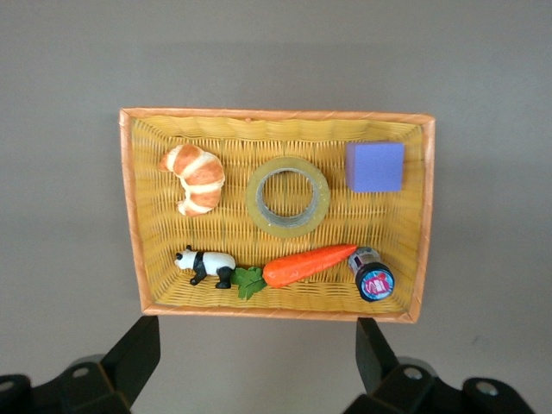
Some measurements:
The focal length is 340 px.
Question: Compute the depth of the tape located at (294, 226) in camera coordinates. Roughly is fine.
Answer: About 46 cm

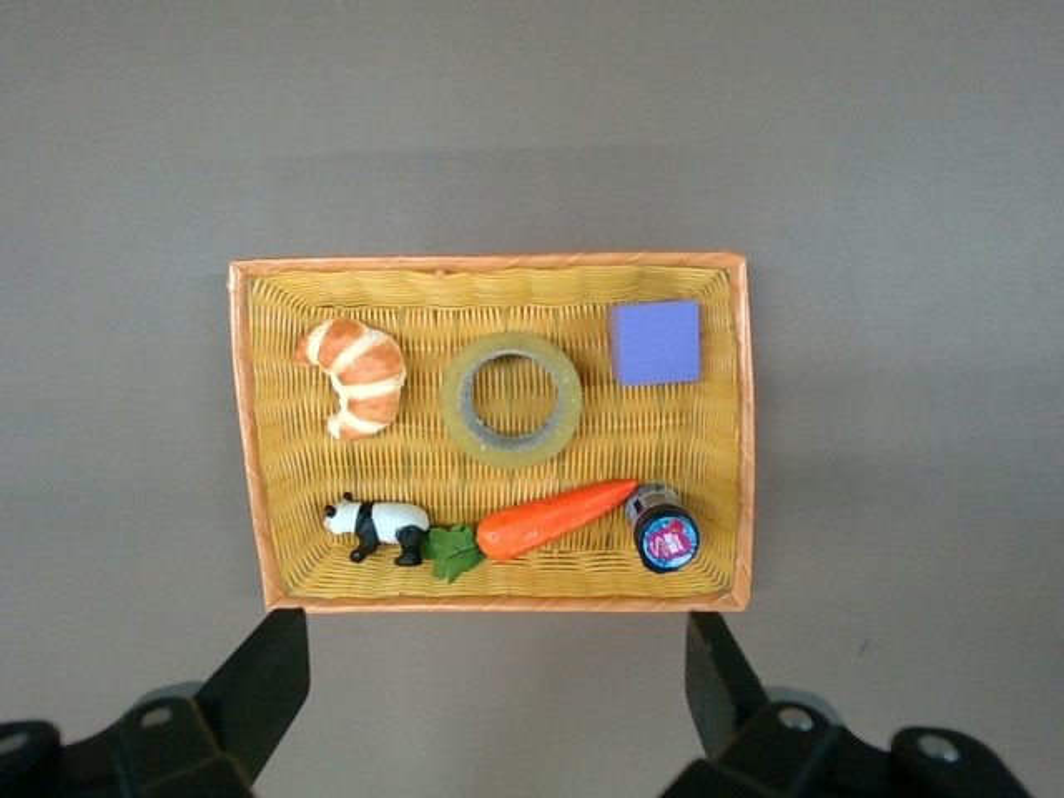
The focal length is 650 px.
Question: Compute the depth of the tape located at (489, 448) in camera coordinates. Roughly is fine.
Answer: About 52 cm

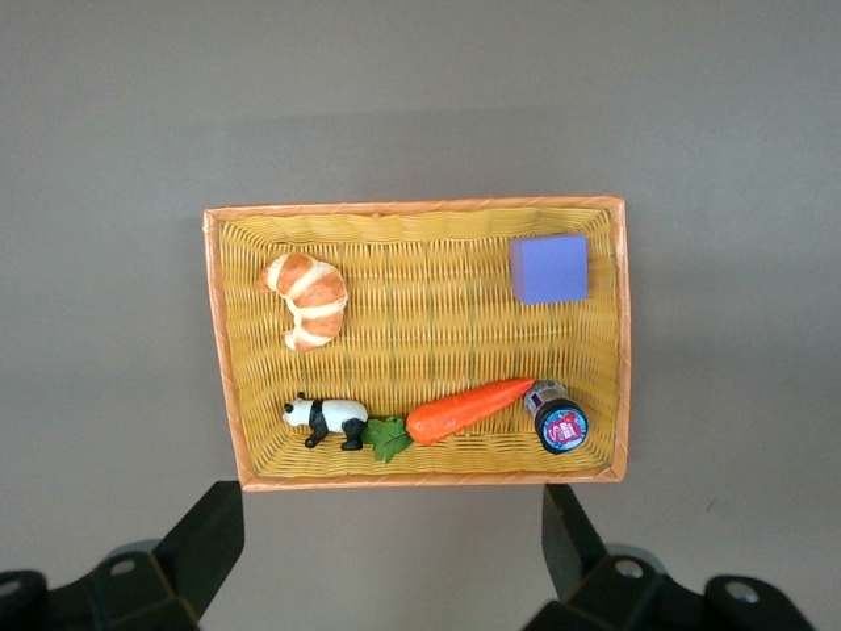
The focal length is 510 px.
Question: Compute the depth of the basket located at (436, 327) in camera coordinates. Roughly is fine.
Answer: About 55 cm

